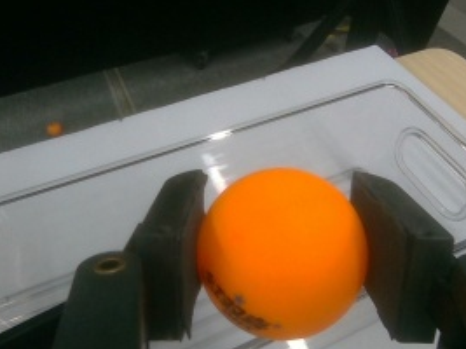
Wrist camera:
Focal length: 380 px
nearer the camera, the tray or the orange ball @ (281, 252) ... The orange ball
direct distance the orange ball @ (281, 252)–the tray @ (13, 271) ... 192 millimeters
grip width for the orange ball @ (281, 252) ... 36 millimeters
